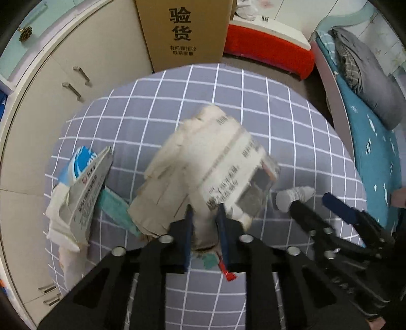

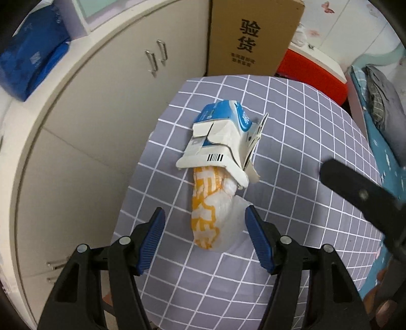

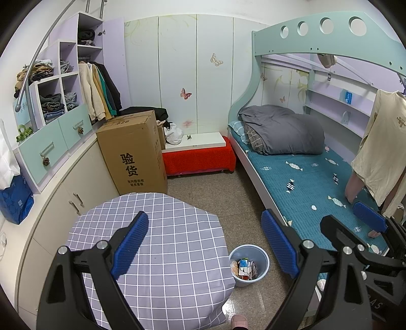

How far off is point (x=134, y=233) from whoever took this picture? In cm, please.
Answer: 9.1
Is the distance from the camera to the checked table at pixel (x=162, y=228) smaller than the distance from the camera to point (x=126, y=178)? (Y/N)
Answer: Y.
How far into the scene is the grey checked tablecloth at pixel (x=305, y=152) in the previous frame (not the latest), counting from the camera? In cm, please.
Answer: 20.4
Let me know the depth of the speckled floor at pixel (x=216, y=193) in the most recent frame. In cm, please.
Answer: 158.9
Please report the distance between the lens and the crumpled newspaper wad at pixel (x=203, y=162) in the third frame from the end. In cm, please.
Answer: 13.8
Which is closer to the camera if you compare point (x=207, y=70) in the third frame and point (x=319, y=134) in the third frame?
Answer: point (x=319, y=134) in the third frame
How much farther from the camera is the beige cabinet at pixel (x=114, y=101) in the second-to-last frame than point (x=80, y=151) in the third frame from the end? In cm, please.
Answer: 20.8
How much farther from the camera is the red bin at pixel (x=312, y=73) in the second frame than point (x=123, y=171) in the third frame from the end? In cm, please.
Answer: 69.9
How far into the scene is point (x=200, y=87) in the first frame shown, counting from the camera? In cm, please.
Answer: 19.0
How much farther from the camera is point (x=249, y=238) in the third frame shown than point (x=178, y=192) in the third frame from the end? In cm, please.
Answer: 100.6
